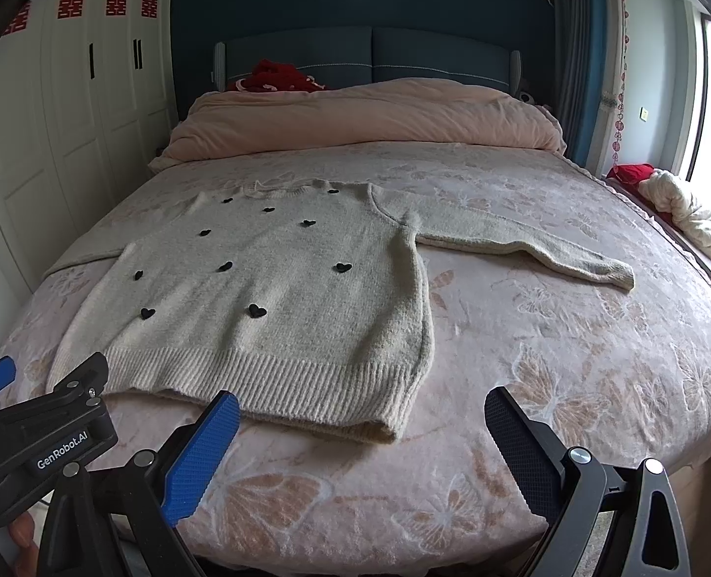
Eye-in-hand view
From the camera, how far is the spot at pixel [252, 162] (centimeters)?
82.4 cm
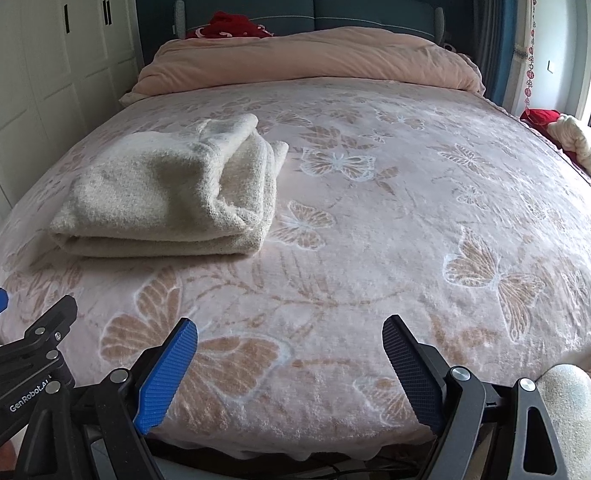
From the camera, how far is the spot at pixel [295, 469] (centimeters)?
19.2 cm
